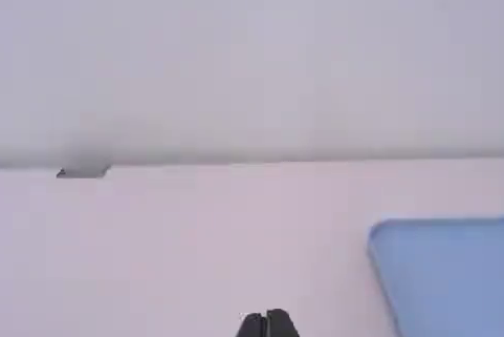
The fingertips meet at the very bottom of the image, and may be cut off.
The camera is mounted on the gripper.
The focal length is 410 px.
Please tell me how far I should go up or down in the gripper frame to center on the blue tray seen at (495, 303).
down 17.2 cm

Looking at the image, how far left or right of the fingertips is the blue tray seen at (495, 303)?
right 19.5 cm

